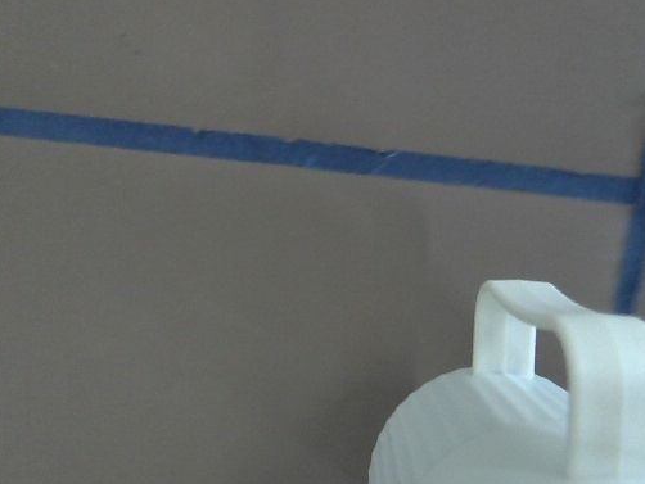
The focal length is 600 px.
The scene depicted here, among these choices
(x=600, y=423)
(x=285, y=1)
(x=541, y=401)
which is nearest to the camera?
(x=600, y=423)

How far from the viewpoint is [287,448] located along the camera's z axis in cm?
21.8

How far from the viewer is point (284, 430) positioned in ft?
0.713

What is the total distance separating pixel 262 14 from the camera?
0.208 metres

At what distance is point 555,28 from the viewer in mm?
209

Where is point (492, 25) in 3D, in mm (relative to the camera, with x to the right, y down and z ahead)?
(60, -76, 209)

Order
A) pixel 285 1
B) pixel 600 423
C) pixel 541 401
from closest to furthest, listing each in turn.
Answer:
pixel 600 423 → pixel 541 401 → pixel 285 1

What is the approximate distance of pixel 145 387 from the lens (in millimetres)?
216

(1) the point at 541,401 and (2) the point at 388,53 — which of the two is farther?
(2) the point at 388,53

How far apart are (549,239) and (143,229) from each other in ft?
0.477

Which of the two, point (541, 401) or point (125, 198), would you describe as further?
point (125, 198)

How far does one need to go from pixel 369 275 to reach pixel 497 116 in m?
0.073

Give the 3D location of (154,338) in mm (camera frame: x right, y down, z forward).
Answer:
(-60, 34, 215)

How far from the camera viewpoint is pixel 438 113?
0.211m

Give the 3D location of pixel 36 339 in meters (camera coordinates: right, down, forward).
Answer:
(-0.101, 0.035, 0.215)

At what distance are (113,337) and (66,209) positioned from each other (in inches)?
1.88

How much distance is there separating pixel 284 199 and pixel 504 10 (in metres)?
0.102

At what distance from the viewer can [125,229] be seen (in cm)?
21.3

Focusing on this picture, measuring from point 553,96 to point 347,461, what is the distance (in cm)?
15.1

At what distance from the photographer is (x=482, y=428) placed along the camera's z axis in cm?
15.5

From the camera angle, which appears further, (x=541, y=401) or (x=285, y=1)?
(x=285, y=1)

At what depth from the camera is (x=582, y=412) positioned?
12.2 centimetres

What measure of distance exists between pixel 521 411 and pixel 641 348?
44 mm
